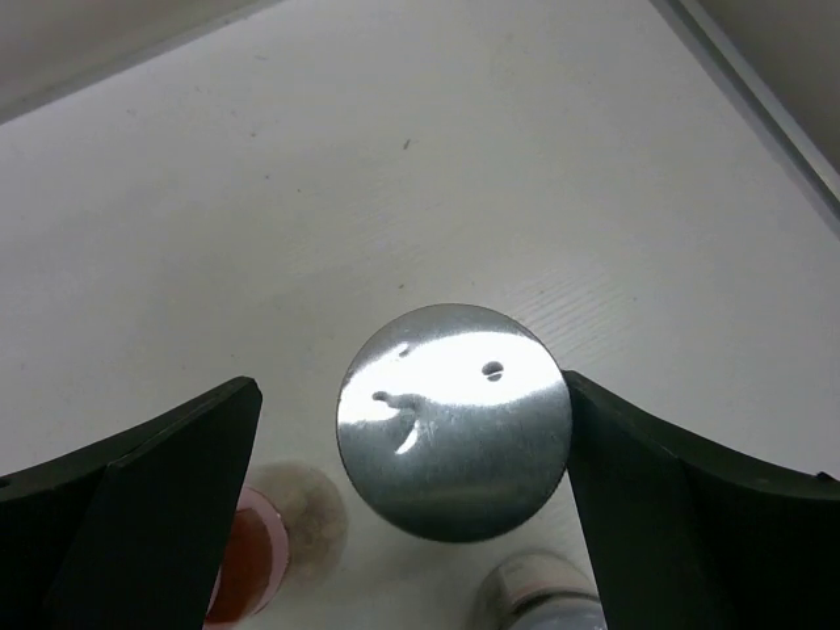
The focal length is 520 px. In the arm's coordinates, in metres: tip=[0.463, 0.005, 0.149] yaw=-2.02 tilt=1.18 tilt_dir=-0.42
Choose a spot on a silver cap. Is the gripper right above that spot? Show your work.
Silver cap: pixel (456, 406)
Spot straight below the gripper: (405, 386)
Offset right in the image ≈ 0.014 m
Offset up in the image ≈ -0.009 m
Image right, in the arm's axes = (cos(yaw), sin(yaw)) = (cos(-2.02), sin(-2.02)) = (-0.434, -0.901)
Image up, in the arm's axes = (-sin(yaw), cos(yaw)) = (0.901, -0.434)
Move = offset right × image right + offset up × image up = 0.014 × (-0.434, -0.901) + (-0.009) × (0.901, -0.434) = (-0.014, -0.009) m
Goal = tip + move = (0.463, 0.005) + (-0.014, -0.009) = (0.449, -0.004) m
Length of the move = √((-0.014)² + (-0.009)²) = 0.017 m
Lined up (within 0.02 m)? 0.017 < 0.02, so yes
